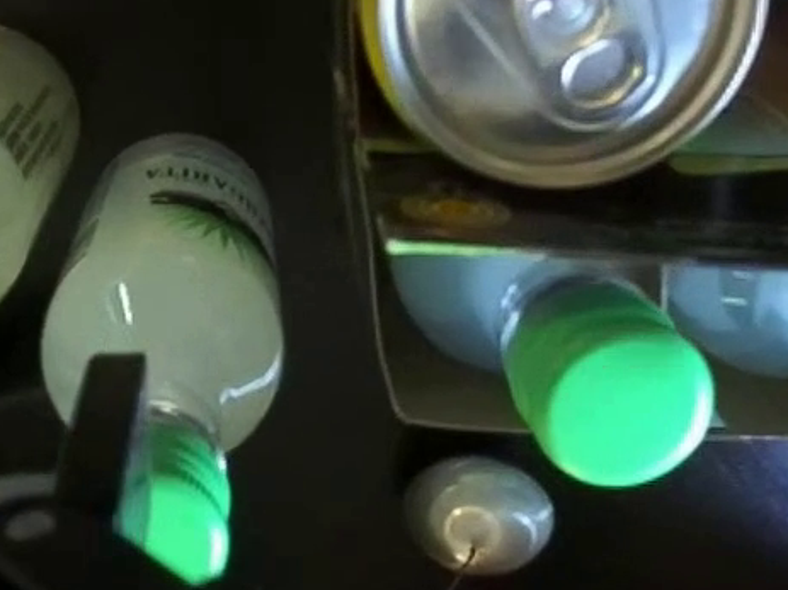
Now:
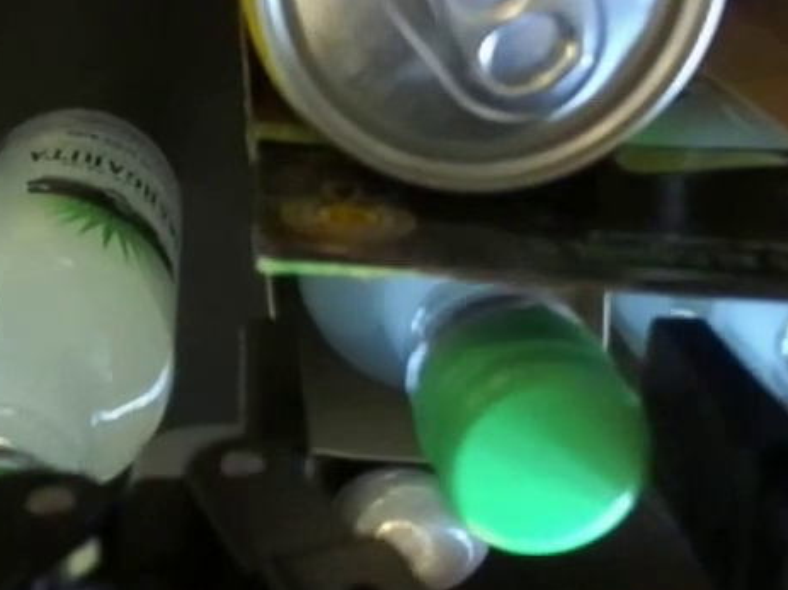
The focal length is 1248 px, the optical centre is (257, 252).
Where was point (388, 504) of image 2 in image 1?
[459, 490]
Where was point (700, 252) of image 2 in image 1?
[746, 234]
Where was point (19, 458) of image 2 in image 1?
[174, 418]
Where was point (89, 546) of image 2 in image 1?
on the gripper
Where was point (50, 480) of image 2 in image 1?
on the gripper
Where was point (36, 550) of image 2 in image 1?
on the gripper
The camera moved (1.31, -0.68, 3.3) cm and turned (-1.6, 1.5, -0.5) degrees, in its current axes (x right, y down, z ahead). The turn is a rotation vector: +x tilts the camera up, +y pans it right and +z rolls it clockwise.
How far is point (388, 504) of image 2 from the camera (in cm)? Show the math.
Match in image 1: (459, 490)
Lens distortion: small
Corrected for the turn = (459, 490) rotated by (1.6, -1.5, 0.5) degrees = (423, 455)
Disparity in y = 455 − 504 = -49 px
Pixels from centre = 455 − 252 = 203 px
Depth = (focal length × move down − pixels from centre × move ahead) / disparity = (1248 × (-0.68) − 203 × 3.3) / (-49) = (-848.64 − 669.9) / (-49) = -1518.54 / (-49) = 31.0 cm
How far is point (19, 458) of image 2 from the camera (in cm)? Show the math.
Match in image 1: (174, 418)
Lens distortion: small
Corrected for the turn = (174, 418) rotated by (1.6, -1.5, 0.5) degrees = (140, 382)
Disparity in x = 140 − 19 = 121 px
Pixels from centre = 140 − 257 = -117 px
Depth = (focal length × move right − pixels from centre × move ahead) / disparity = (1248 × 1.31 − (-117) × 3.3) / 121 = (1634.88 − (-386.1)) / 121 = 2020.98 / 121 = 16.7 cm
